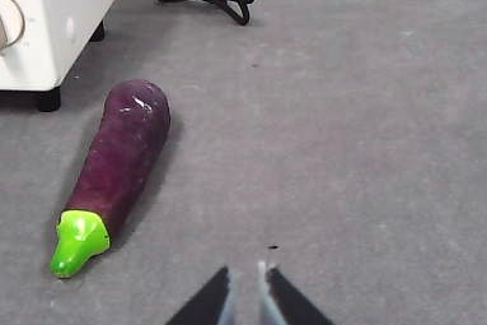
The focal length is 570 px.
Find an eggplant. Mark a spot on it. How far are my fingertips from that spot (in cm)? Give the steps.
Where the fingertips would meet: at (253, 279), depth ≈ 13.4 cm
Eggplant: at (132, 133), depth ≈ 34.1 cm
Forward = object depth - fingertip depth = 34.1 - 13.4 = 20.7 cm
Right of the fingertips ≈ -7.2 cm
Down from the fingertips ≈ -4.7 cm
Straight-line distance = √(forward² + right² + down²) = √(20.7² + (-7.2)² + (-4.7)²) = 22.4 cm
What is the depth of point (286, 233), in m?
0.32
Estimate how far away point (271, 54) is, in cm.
53.9
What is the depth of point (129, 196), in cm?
31.7
